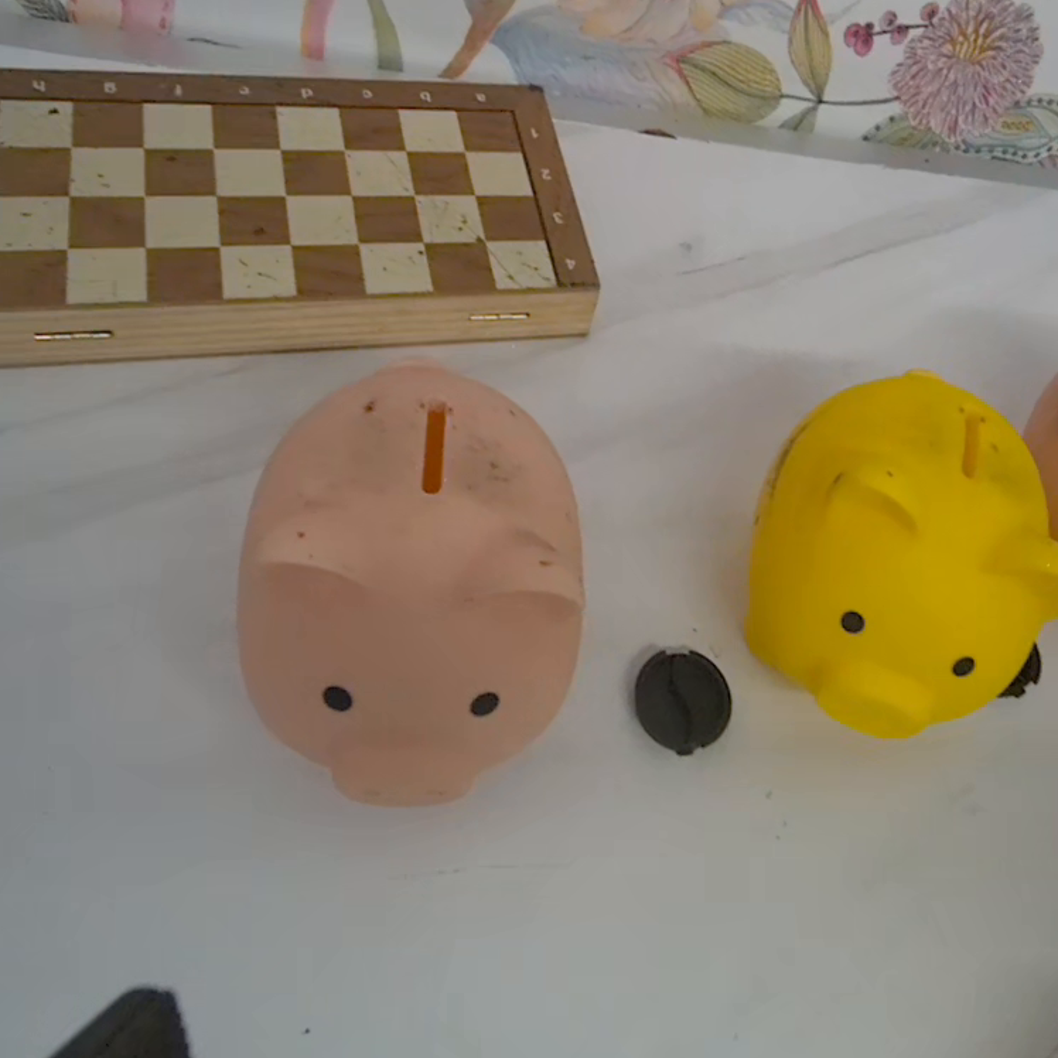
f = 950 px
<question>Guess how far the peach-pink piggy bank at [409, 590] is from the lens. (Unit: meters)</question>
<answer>~0.232m.</answer>
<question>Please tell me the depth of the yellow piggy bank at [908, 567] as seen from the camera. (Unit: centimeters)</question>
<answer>~28.2cm.</answer>
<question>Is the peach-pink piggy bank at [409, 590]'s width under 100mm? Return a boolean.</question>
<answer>True</answer>
